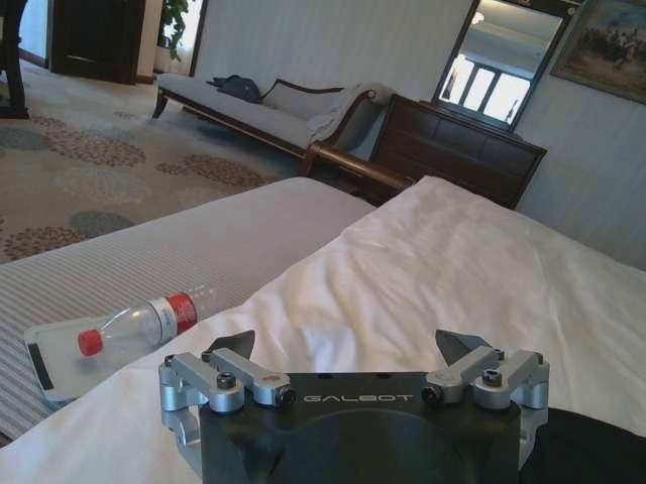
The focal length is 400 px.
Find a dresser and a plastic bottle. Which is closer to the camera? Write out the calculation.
Dresser: at (425, 140), depth ≈ 286.2 cm
Plastic bottle: at (137, 330), depth ≈ 54.3 cm
Compare the depths: 54.3 < 286.2
Closer to the camera: plastic bottle
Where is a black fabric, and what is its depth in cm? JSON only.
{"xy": [236, 86], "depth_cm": 337.5}
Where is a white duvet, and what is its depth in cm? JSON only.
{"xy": [445, 259], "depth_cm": 79.7}
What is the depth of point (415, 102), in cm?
283.6
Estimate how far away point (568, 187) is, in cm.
298.4
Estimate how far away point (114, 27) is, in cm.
373.6
